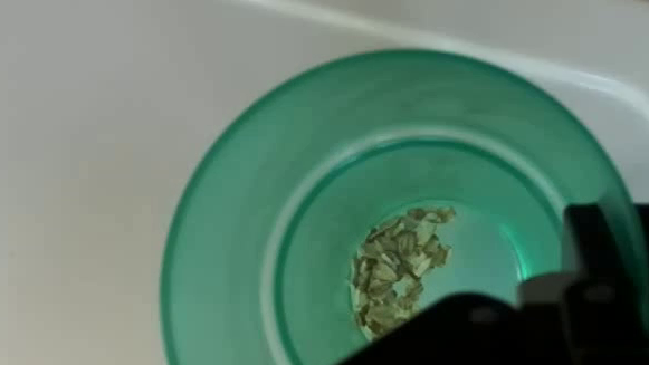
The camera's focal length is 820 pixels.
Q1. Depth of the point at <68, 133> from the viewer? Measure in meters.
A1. It's 0.336 m away.

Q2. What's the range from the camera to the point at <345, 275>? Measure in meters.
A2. 0.193 m.

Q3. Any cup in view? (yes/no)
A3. yes

